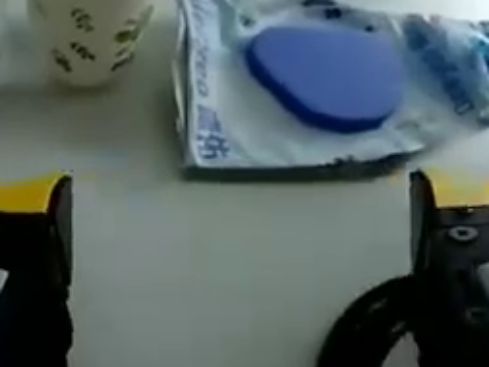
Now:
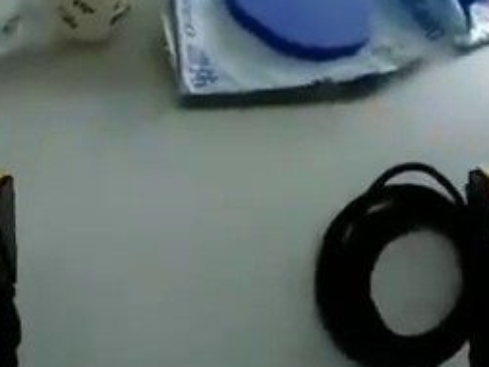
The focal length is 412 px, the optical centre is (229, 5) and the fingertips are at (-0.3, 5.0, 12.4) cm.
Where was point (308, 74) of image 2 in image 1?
[329, 150]
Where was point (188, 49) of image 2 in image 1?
[199, 111]
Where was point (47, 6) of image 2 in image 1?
[39, 42]
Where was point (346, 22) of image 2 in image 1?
[374, 89]
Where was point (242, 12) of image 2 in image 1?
[263, 69]
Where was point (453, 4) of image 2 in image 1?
[483, 74]
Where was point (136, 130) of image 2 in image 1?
[131, 199]
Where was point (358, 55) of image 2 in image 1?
[382, 128]
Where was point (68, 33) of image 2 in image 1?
[61, 76]
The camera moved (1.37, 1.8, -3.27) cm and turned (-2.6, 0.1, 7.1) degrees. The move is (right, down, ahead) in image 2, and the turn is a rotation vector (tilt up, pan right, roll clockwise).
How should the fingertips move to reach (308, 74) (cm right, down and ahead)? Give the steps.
Same point in image 1: (329, 150)
Lens distortion: too large to triangulate
Depth by eye: about 23.4 cm
Right of the camera = (x - centre x) * depth / focal length = (308 - 229) * 23.4 / 412 = 4.5 cm
Down from the camera = (y - centre y) * depth / focal length = (74 - 5) * 23.4 / 412 = 3.9 cm
Offset = (right, down, depth) - fingertips = (4.5, 3.9, 23.4) - (-0.3, 5.0, 12.4) = (4.8, -1.1, 11.0) cm
If I closed now, would that point be between the fingertips? no
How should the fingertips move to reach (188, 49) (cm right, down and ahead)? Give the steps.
Same point in image 1: (199, 111)
Lens distortion: small
Without the rotation = (199, 111) rotated by (2.6, -0.1, -7.1) degrees = (211, 94)
Parallax in y = 94 - 49 = 45 px
Pixels from centre = 94 - 5 = 89 px
Depth = (focal length * move down - pixels from centre * move ahead) / parallax = (412 * 1.8 - 89 * (-3.27)) / 45 = (741.6 - (-291.03)) / 45 = 1032.63 / 45 = 22.9 cm
Right of the camera = (x - centre x) * depth / focal length = (188 - 229) * 22.9 / 412 = -2.3 cm
Down from the camera = (y - centre y) * depth / focal length = (49 - 5) * 22.9 / 412 = 2.4 cm
Offset = (right, down, depth) - fingertips = (-2.3, 2.4, 22.9) - (-0.3, 5.0, 12.4) = (-2.0, -2.6, 10.5) cm
If I closed now, would that point be between the fingertips? no
